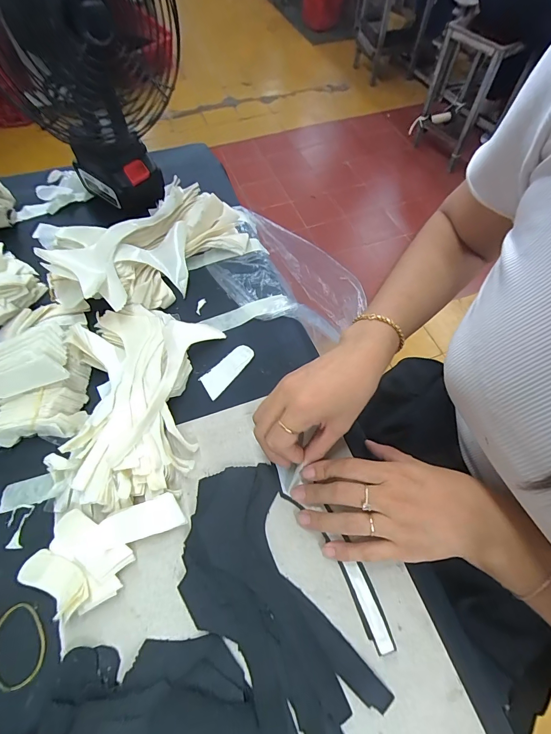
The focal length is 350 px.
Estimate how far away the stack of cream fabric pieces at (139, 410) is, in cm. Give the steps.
Endpoints: (166, 313), (107, 514)
Actual span ≈ 20.4 cm
Span in pixels = √((166 − 107)² + (514 − 313)²) = 209 px
Distance = focal length × actual span / span in pixels = 350 × 20.4 / 209 = 34.2 cm
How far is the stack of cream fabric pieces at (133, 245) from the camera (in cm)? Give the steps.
Endpoints: (48, 284), (239, 217)
Actual span ≈ 25.0 cm
Span in pixels = √((239 − 48)² + (284 − 217)²) = 202 px
Distance = focal length × actual span / span in pixels = 350 × 25.0 / 202 = 43.3 cm
